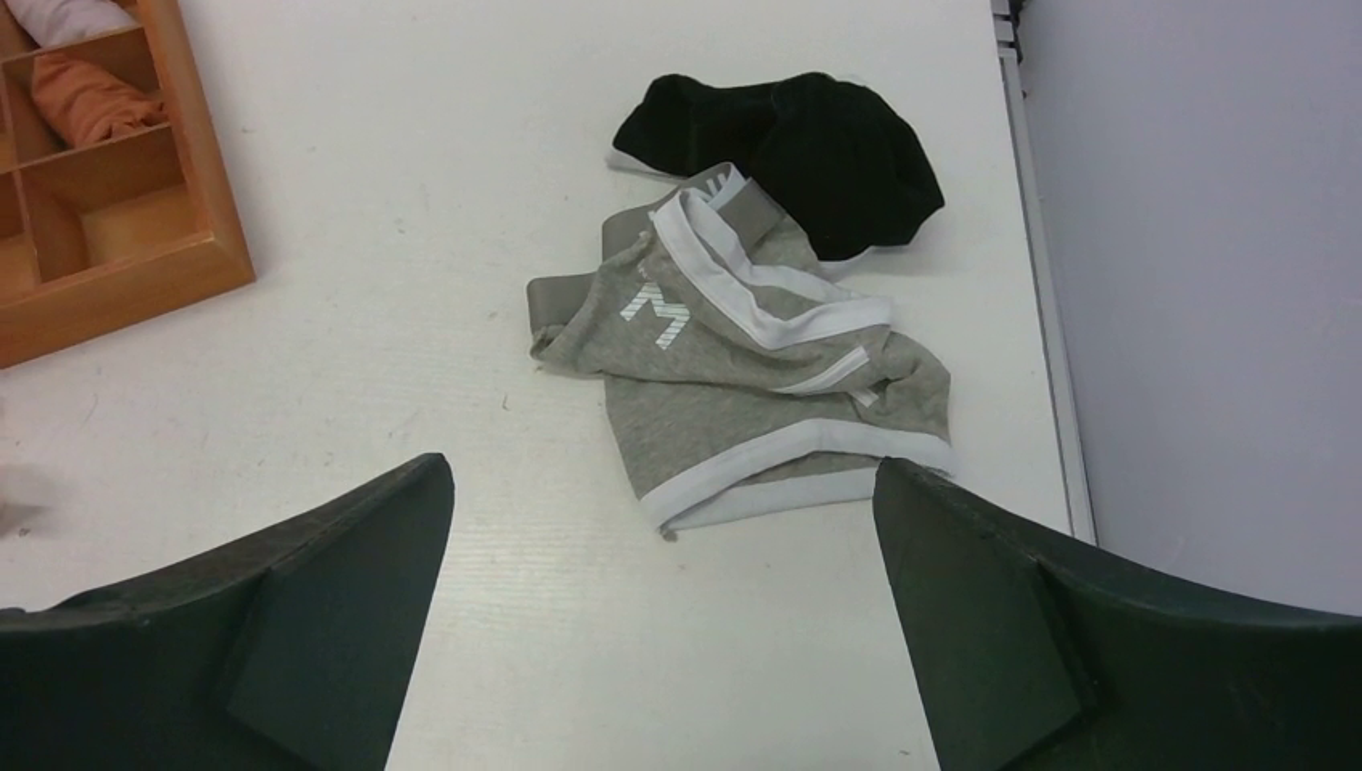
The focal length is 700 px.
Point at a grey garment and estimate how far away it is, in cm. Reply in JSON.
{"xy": [721, 437], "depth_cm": 39.1}
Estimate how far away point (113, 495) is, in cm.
37.3
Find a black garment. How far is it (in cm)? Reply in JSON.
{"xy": [810, 135], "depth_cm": 39.8}
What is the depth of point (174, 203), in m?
0.438
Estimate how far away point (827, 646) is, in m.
0.365
